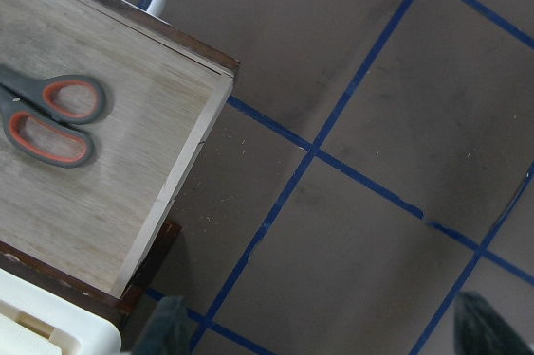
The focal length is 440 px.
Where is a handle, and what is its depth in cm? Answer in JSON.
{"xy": [58, 145], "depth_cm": 36.2}
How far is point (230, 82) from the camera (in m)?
0.335
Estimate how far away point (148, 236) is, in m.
0.328
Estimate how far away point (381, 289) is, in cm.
52.4
